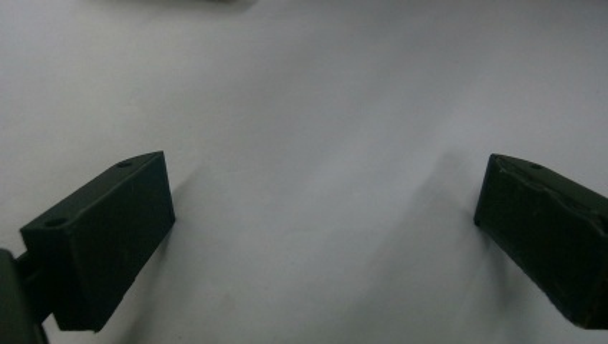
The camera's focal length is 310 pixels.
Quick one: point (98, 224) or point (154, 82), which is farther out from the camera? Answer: point (154, 82)
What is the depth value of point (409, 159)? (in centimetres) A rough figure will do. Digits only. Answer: 11
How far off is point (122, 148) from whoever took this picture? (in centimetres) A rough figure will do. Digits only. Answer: 10
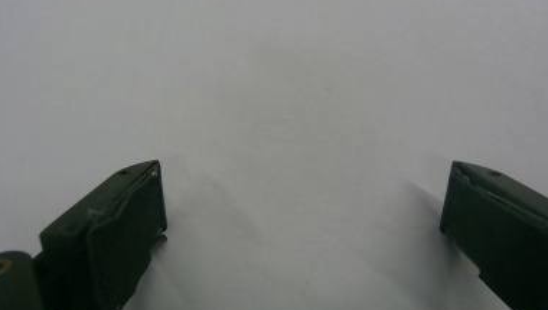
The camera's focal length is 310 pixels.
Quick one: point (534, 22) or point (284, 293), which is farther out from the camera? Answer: point (534, 22)
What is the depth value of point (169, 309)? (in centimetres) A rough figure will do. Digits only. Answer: 9
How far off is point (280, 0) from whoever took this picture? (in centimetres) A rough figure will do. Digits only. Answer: 15
